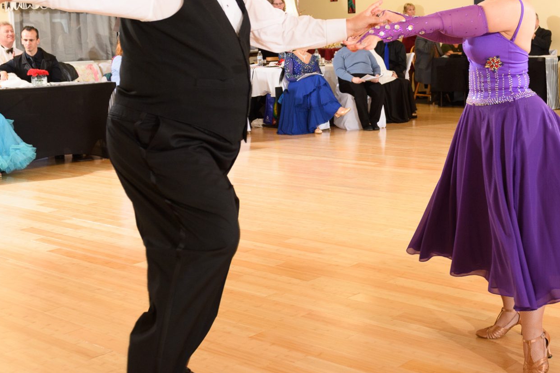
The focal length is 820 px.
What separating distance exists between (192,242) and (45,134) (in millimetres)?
5451

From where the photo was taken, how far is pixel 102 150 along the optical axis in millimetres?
7986

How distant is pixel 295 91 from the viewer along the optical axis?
9095mm

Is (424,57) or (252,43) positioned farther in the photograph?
(424,57)

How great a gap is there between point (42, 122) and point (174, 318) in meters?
5.41

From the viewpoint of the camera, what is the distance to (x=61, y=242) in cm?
472

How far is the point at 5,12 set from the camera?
9.67m

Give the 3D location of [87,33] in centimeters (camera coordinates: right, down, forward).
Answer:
(-233, -187, 1020)

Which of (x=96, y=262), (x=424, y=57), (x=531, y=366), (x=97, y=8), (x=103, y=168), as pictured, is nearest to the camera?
(x=97, y=8)

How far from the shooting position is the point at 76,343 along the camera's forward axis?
3.16 meters

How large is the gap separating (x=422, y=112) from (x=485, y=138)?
8559 mm

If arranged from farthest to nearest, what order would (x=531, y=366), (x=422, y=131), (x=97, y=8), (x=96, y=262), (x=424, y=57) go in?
(x=424, y=57) → (x=422, y=131) → (x=96, y=262) → (x=531, y=366) → (x=97, y=8)

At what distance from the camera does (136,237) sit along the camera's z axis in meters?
4.75

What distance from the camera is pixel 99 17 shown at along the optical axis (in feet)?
33.4

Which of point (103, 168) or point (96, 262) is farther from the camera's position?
point (103, 168)

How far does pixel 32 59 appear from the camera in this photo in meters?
8.20

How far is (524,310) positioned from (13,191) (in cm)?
481

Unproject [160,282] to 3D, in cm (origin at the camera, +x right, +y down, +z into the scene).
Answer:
(-32, 26, 234)

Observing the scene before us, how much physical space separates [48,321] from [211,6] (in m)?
1.74

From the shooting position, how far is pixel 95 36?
10292 millimetres

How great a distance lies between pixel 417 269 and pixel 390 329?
800 millimetres

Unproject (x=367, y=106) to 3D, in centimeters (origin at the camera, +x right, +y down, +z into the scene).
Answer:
(99, -91, 929)

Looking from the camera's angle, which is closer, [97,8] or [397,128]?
[97,8]
